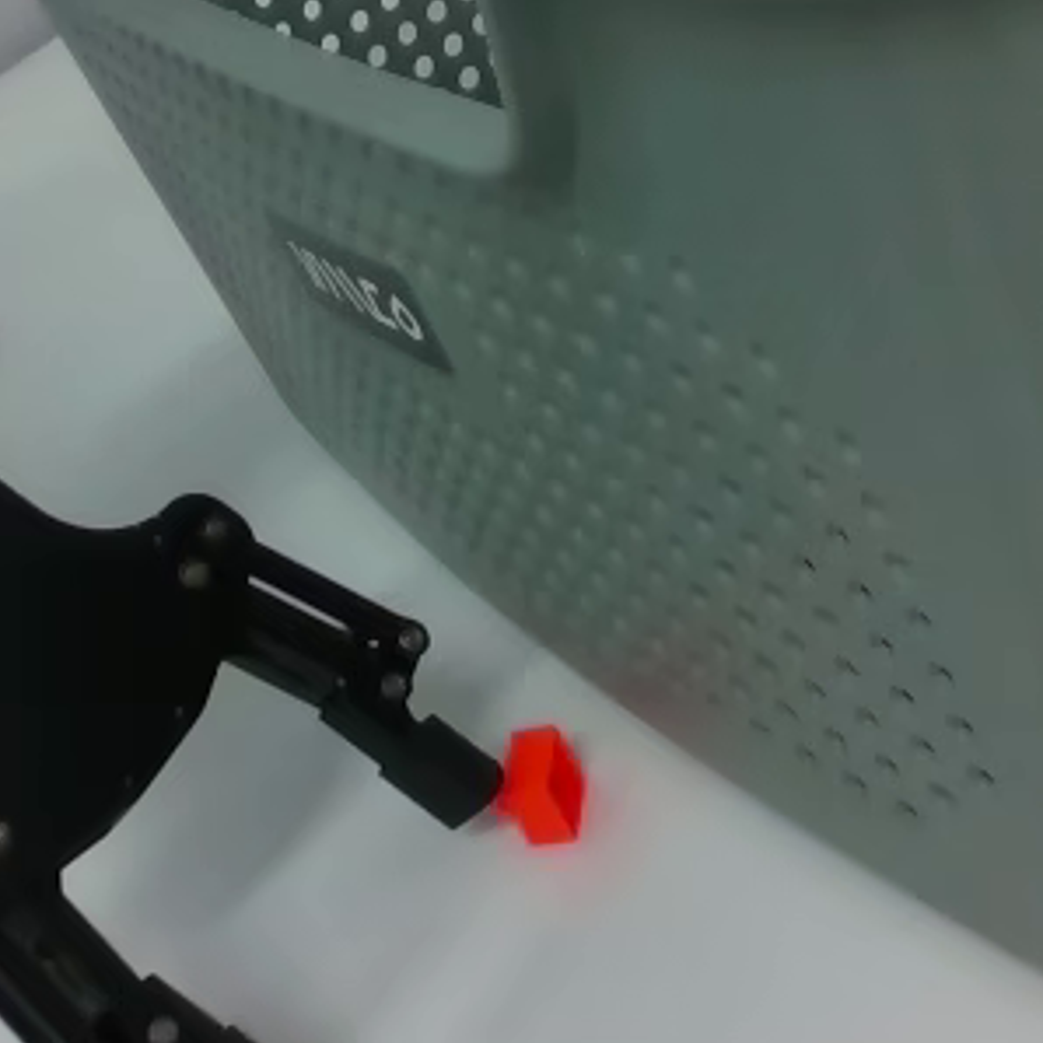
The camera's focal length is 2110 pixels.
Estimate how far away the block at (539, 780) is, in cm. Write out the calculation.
Actual size ≈ 2.2 cm
Endpoints: (539, 726), (539, 845)
Size in the image = 845 - 726 = 119 px
Depth = focal length × actual size / size in the image = 2110 × 2.2 / 119 = 39.0 cm
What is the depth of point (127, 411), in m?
0.567
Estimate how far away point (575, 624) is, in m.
0.376
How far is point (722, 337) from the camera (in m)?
0.252
